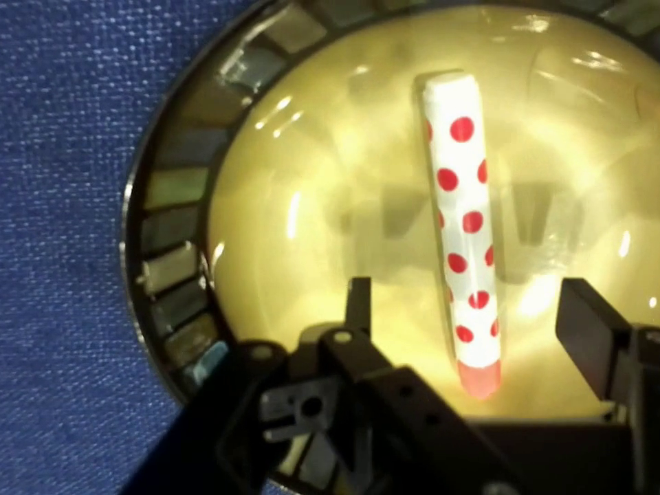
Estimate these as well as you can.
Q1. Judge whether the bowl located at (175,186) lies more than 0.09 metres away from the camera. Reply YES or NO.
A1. YES

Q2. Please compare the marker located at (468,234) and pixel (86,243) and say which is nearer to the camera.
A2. the marker located at (468,234)

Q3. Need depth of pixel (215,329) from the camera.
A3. roughly 0.175 metres

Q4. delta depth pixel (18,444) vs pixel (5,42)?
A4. roughly 0.094 metres

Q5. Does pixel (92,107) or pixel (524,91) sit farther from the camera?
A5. pixel (92,107)

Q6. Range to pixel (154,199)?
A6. roughly 0.138 metres

